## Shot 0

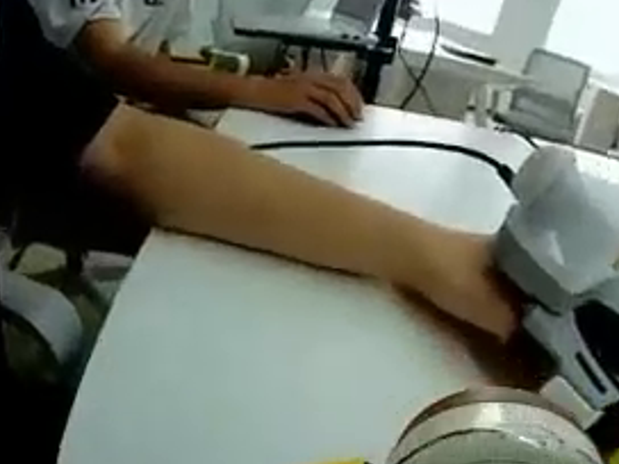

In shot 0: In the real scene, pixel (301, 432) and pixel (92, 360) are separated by 5 inches, point to point.
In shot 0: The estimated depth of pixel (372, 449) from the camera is 8 inches.
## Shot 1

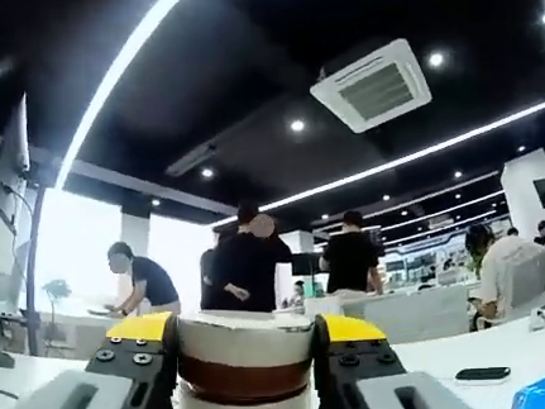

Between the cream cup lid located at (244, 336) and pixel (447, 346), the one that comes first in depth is the cream cup lid located at (244, 336).
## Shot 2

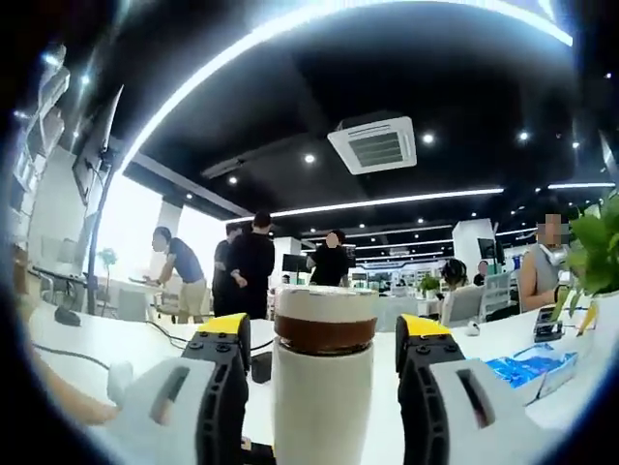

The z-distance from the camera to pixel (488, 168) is 105 inches.
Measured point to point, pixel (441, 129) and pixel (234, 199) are 167 inches apart.
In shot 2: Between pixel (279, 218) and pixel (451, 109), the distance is 180 inches.
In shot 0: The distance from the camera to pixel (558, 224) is 9 inches.
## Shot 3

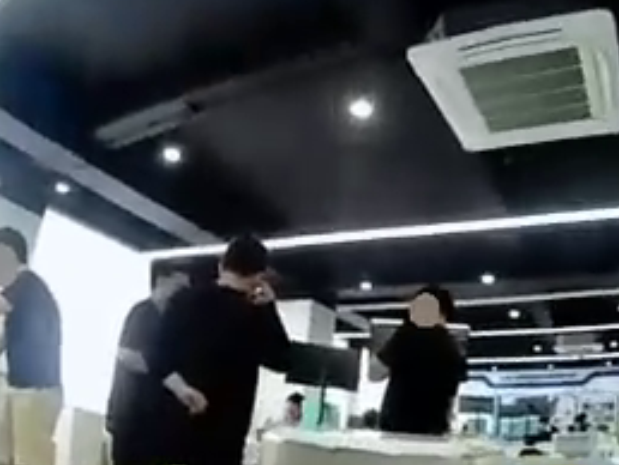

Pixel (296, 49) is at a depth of 107 inches.
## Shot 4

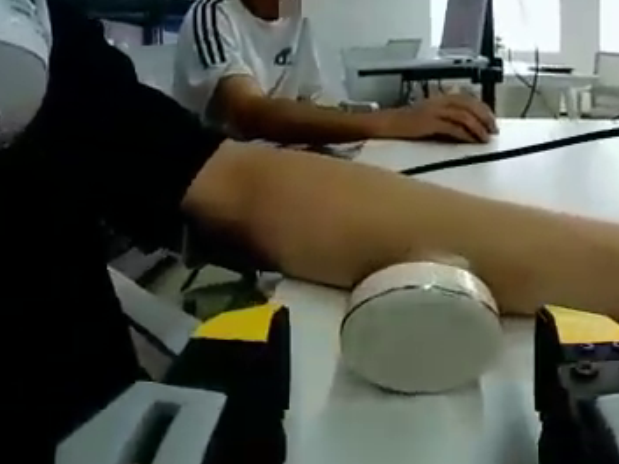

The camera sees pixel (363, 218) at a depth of 7 inches.
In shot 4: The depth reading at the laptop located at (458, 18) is 28 inches.
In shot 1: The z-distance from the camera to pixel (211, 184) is 169 inches.
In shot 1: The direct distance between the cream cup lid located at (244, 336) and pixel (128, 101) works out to 116 inches.
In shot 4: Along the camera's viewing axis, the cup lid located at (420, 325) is 5 inches out.
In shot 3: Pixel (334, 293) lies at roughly 245 inches from the camera.
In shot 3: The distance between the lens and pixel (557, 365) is 216 inches.
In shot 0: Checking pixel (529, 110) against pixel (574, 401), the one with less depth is pixel (574, 401).
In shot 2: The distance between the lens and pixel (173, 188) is 142 inches.
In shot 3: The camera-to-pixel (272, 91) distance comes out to 122 inches.
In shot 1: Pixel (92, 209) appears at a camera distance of 148 inches.
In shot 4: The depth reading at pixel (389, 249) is 7 inches.
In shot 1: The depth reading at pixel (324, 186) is 164 inches.
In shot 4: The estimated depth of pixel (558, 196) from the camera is 11 inches.
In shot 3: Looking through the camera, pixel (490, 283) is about 215 inches away.
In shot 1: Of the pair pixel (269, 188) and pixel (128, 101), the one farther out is pixel (269, 188).
